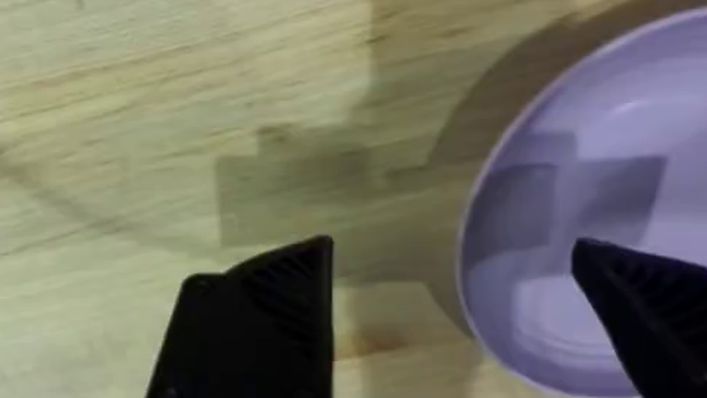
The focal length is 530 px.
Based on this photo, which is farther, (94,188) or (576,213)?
(576,213)

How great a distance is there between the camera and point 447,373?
26.8cm

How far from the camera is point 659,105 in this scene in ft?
0.705

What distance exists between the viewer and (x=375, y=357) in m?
0.260

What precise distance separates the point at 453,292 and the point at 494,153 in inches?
3.11

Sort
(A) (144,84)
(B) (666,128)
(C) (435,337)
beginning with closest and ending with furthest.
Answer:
(A) (144,84) → (B) (666,128) → (C) (435,337)

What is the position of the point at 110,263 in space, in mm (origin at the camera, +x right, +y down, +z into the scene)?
(-104, 28, 226)

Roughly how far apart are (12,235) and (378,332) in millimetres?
165

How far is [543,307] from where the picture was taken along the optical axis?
0.819 ft

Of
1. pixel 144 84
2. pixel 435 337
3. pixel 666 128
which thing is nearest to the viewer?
pixel 144 84

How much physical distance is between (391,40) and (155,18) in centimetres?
8.4

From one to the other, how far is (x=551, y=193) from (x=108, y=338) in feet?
0.683

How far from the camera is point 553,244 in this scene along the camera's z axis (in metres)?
0.236

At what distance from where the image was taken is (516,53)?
20.3cm

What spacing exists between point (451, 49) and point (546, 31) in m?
0.035

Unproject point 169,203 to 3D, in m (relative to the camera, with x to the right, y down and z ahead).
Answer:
(-0.075, 0.002, 0.216)

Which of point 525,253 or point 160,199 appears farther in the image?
point 525,253

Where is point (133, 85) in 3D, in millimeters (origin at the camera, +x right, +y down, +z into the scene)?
(-81, -41, 196)

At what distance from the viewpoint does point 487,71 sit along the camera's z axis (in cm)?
20.5

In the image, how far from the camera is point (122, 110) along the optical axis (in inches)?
7.84

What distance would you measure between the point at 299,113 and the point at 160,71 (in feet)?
0.172

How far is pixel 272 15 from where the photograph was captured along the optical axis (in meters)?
0.190

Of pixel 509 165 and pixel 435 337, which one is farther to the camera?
pixel 435 337
